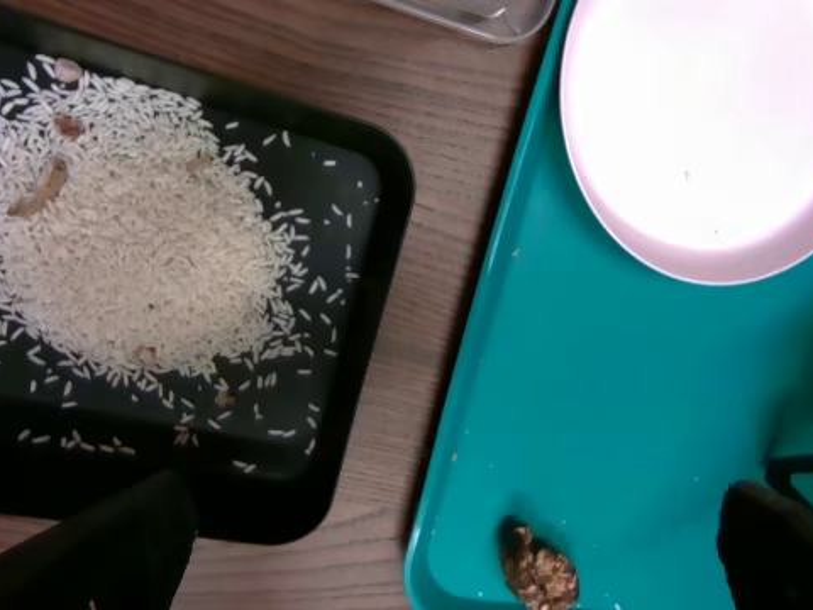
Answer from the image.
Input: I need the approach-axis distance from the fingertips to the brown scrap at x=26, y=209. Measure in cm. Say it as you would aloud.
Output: fifteen centimetres
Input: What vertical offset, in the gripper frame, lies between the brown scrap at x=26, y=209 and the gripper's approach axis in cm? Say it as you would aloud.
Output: up by one centimetre
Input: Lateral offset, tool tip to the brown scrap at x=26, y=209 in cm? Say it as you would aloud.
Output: left by eighteen centimetres
